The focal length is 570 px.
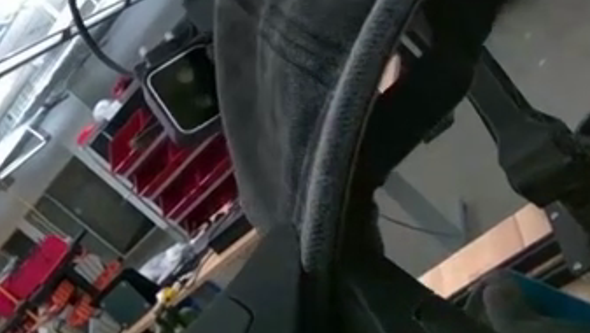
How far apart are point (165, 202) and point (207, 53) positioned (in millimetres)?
5843

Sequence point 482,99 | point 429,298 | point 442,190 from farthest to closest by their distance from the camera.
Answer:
point 442,190 → point 482,99 → point 429,298

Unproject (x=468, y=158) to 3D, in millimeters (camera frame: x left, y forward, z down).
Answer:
(-947, 3182, -45)

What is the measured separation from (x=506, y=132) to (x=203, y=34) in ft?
1.373

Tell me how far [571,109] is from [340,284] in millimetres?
3010

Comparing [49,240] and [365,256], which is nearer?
[365,256]

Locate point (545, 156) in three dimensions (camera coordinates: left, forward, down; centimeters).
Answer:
(-25.7, 59.9, -1.0)

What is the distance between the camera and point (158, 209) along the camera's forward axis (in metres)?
5.926

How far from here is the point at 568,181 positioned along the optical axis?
0.614 m

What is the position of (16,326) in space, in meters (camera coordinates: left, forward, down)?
(1.564, 3.087, 0.899)

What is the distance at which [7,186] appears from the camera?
5411 mm

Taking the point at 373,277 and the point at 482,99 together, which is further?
the point at 482,99

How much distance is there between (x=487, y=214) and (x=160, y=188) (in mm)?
3986

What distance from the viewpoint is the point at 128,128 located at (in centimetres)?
596.4

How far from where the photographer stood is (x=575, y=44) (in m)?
3.258

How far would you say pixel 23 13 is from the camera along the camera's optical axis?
4.828 m

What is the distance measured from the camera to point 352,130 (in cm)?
8.8

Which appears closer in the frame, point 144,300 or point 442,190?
point 144,300

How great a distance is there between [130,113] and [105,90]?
348 mm

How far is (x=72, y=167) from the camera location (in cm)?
567.2

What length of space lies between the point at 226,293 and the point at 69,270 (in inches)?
130.02

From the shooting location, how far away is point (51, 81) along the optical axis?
17.836ft

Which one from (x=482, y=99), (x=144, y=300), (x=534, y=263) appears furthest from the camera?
(x=144, y=300)
